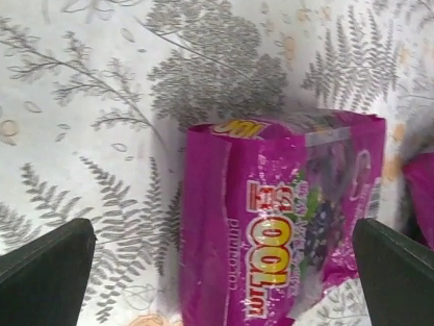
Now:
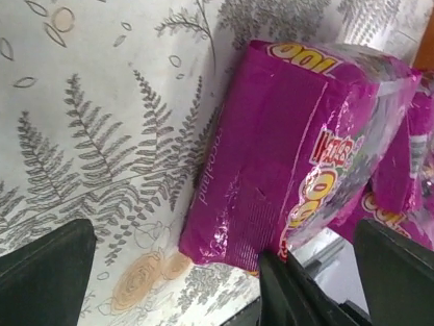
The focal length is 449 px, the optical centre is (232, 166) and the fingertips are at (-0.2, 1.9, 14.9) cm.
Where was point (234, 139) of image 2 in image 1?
[189, 204]
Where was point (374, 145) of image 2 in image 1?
[334, 190]
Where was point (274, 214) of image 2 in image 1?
[230, 262]
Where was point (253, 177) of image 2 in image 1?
[209, 232]
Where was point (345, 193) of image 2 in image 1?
[322, 240]
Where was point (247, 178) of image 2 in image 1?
[208, 236]
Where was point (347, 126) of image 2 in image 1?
[274, 175]
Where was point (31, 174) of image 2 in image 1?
[5, 237]
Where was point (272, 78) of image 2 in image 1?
[205, 149]
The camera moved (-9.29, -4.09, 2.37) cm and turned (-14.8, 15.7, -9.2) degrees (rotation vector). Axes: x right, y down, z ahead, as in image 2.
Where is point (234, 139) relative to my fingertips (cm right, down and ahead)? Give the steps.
Match in image 1: (189, 204)
Lens distortion: small
With the camera's turn undone = (189, 204) rotated by (14.8, -15.7, 9.2) degrees = (60, 67)
Shift in x = 60 − 234 = -174 px
Pixels from centre = 60 − 232 = -172 px
Depth = (focal length × move right − pixels from centre × move ahead) ÷ shift = (449 × (-9.29) − (-172) × 2.37) ÷ (-174) = (-4171.21 − (-407.64)) ÷ (-174) = -3763.57 ÷ (-174) = 21.6 cm
Right of the camera = (x − centre x) × depth ÷ focal length = (234 − 232) × 21.6 ÷ 449 = 0.1 cm
Down from the camera = (y − centre y) × depth ÷ focal length = (139 − 166) × 21.6 ÷ 449 = -1.3 cm
Offset = (right, down, depth) − fingertips = (0.1, -1.3, 21.6) − (-0.2, 1.9, 14.9) = (0.3, -3.2, 6.7) cm
Between the fingers? no
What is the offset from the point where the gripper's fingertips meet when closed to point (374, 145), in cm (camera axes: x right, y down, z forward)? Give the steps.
Match in image 1: (334, 190)
Lens distortion: small
With the camera's turn undone = (334, 190) rotated by (14.8, -15.7, 9.2) degrees = (214, 79)
Shift in x = 214 − 374 = -160 px
Pixels from centre = 214 − 232 = -18 px
Depth = (focal length × move right − pixels from centre × move ahead) ÷ shift = (449 × (-9.29) − (-18) × 2.37) ÷ (-160) = (-4171.21 − (-42.66)) ÷ (-160) = -4128.55 ÷ (-160) = 25.8 cm
Right of the camera = (x − centre x) × depth ÷ focal length = (374 − 232) × 25.8 ÷ 449 = 8.2 cm
Down from the camera = (y − centre y) × depth ÷ focal length = (145 − 166) × 25.8 ÷ 449 = -1.2 cm
Offset = (right, down, depth) − fingertips = (8.2, -1.2, 25.8) − (-0.2, 1.9, 14.9) = (8.4, -3.1, 10.9) cm
Between the fingers? no
